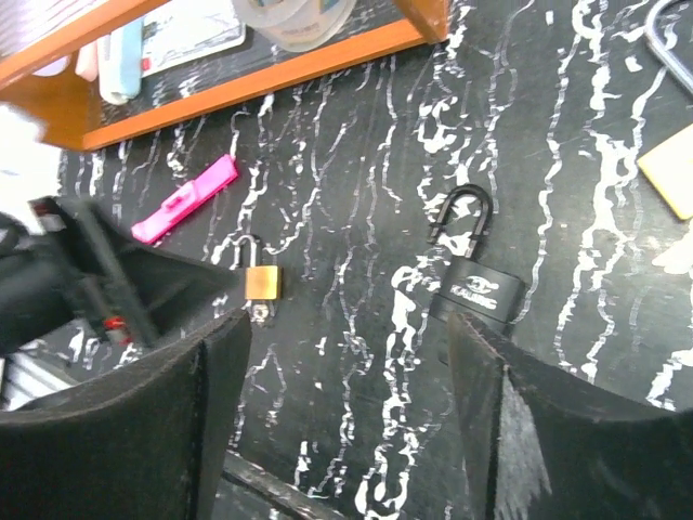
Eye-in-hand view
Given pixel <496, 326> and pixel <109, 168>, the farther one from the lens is pixel <109, 168>.
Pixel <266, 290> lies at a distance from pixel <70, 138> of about 35.9 centimeters.
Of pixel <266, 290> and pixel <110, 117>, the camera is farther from pixel <110, 117>.
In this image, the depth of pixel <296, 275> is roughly 43.5 centimeters.
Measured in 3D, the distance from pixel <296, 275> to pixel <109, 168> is 34.0 centimeters.
